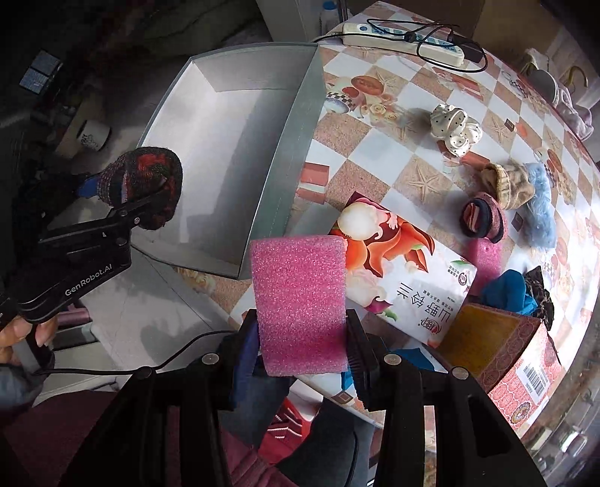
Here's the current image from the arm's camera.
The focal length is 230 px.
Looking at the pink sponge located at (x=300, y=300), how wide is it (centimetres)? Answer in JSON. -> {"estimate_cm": 4.2}
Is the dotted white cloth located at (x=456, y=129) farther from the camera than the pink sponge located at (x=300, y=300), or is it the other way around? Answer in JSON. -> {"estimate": "dotted white cloth"}
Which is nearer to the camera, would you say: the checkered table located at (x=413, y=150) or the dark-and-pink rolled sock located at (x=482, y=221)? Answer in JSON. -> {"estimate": "dark-and-pink rolled sock"}
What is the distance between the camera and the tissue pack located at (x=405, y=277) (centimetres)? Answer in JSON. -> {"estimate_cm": 19.4}
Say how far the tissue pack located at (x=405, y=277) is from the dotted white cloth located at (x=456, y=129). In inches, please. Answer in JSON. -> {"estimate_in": 7.7}
